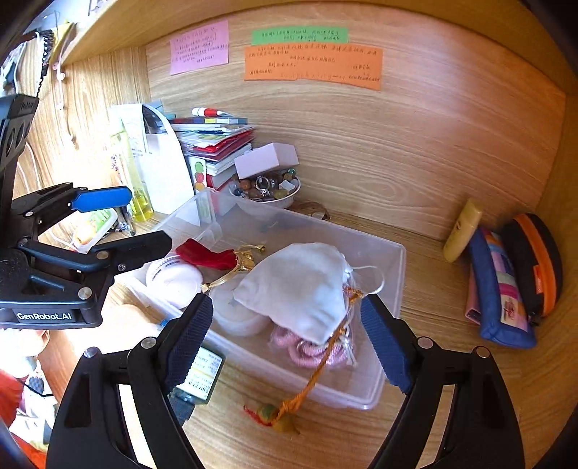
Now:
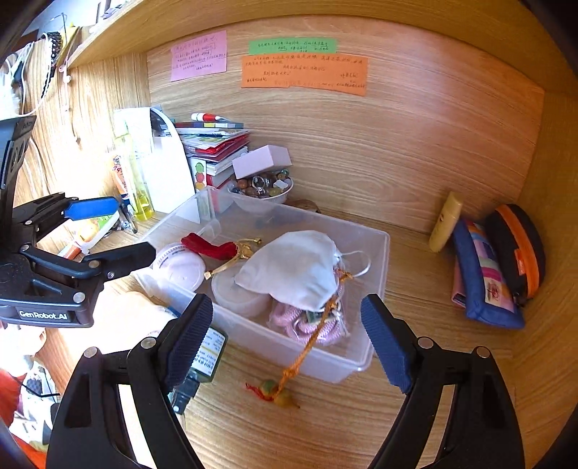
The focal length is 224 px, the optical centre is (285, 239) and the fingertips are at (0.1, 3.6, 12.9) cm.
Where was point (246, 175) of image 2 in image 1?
[250, 175]
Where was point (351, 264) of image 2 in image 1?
[363, 279]
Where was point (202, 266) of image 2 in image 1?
[198, 278]
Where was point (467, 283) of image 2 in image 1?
[483, 299]
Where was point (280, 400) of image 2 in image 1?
[279, 426]
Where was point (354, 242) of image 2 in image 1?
[366, 254]
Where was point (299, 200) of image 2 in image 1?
[306, 203]
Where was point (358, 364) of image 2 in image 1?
[365, 401]
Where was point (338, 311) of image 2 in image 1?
[346, 337]
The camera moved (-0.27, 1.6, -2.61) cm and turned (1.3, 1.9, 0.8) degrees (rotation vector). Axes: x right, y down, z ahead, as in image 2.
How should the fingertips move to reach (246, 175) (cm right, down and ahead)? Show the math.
In image 1: (250, 175)
Lens distortion: small
Corrected for the turn = (250, 175) rotated by (-1.3, -1.9, -0.8) degrees = (242, 181)
Disparity in y = 181 - 175 = 6 px, too small to triangulate
Estimated depth ≈ 33.8 cm
Right of the camera ≈ -6.1 cm
Down from the camera ≈ -10.2 cm
From the fingertips = (right, down, depth) - fingertips = (-6.1, -10.2, 33.8) - (0.1, 3.6, 12.9) = (-6.2, -13.8, 20.9) cm
Between the fingers? no
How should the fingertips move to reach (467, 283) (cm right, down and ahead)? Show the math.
In image 1: (483, 299)
Lens distortion: too large to triangulate
Estimated depth ≈ 21.0 cm
Right of the camera ≈ 23.1 cm
Down from the camera ≈ 5.6 cm
From the fingertips = (right, down, depth) - fingertips = (23.1, 5.6, 21.0) - (0.1, 3.6, 12.9) = (23.0, 2.0, 8.1) cm
Between the fingers? no
